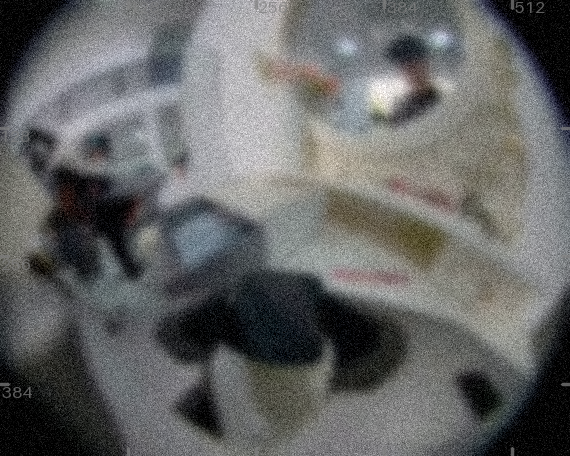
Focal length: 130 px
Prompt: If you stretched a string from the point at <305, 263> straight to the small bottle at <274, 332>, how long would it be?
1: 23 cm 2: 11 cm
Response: 2

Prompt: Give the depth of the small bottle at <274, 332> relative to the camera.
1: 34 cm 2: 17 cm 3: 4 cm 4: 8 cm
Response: 4

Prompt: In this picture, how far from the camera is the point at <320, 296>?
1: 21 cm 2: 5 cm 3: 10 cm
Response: 3

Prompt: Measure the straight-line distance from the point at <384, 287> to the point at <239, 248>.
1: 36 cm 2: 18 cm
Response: 2

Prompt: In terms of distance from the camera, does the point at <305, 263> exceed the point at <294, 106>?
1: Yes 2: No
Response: 2

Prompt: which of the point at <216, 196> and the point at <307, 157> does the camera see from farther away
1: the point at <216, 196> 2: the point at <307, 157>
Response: 2

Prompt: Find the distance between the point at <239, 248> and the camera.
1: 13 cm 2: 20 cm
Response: 1

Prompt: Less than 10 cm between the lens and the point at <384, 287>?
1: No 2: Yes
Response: 1

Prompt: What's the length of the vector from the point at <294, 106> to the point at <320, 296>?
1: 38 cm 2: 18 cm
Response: 1

